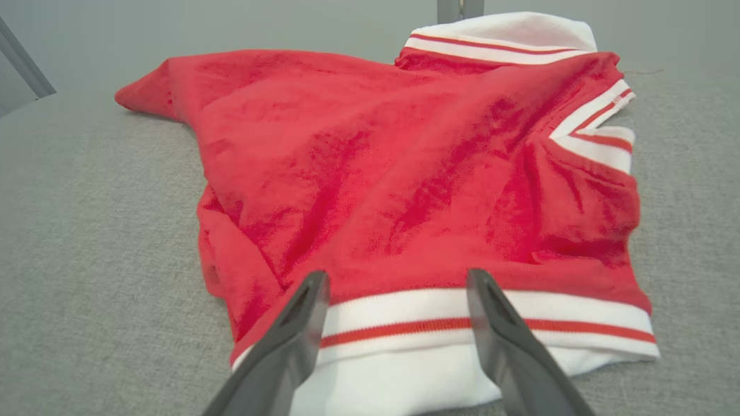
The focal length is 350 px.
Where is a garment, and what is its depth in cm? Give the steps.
Pixel: (413, 183)
Edges: (203, 273), (634, 141)
Apparent size = √((634 − 203)² + (273 − 141)²) = 451 px
Real size ≈ 22.2 cm
Depth = focal length × real size ÷ apparent size = 350 × 22.2 ÷ 451 = 17.2 cm
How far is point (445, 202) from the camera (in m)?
0.164
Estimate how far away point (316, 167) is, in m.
0.180
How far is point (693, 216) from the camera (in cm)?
16.1
